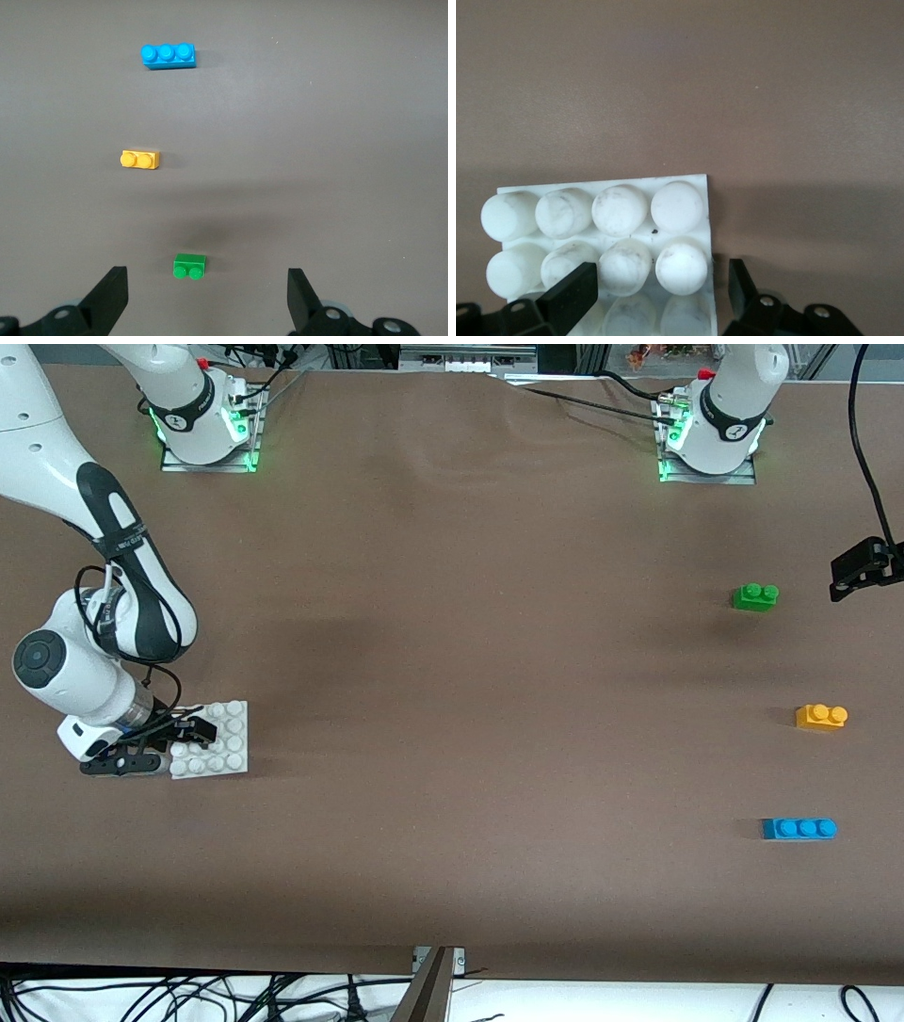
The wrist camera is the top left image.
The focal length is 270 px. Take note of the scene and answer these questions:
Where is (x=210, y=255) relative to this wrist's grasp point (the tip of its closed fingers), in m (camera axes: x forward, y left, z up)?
(0.423, 0.022, -0.121)

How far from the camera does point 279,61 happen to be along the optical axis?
52.9cm

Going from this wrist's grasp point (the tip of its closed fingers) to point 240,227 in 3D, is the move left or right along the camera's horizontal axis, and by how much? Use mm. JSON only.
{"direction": "right", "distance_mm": 39}

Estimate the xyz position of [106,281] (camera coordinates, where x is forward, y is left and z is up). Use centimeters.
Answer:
(15.2, 6.7, -6.2)

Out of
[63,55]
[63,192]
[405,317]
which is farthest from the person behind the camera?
[405,317]

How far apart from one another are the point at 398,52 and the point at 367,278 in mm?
477

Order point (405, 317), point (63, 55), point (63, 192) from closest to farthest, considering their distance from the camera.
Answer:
point (63, 55)
point (63, 192)
point (405, 317)

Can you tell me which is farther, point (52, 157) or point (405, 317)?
point (405, 317)

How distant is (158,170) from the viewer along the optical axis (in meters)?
0.559

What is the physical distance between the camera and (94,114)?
1.774 feet

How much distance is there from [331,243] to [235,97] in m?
0.371

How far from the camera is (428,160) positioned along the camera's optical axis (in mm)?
560

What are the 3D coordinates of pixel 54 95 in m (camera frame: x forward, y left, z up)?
(0.534, 0.340, 0.150)

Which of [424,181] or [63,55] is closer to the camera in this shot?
[63,55]

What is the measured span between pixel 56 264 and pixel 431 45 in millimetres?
897

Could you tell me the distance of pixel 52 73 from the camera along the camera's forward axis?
528 millimetres

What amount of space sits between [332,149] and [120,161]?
42.2cm

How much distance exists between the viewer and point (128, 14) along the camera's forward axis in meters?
0.514

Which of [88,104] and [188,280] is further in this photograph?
[188,280]

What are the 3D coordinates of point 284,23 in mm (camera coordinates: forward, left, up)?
(519, -112, 284)

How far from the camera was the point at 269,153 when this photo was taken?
0.555m

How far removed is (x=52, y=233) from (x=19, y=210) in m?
0.082

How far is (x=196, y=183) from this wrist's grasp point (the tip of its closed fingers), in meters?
0.404

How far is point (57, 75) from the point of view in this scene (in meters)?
0.529

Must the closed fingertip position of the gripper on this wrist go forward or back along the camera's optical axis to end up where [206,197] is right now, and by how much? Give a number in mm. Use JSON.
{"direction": "forward", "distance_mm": 403}

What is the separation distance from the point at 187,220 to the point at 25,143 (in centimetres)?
36.6

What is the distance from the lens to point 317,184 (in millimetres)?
566
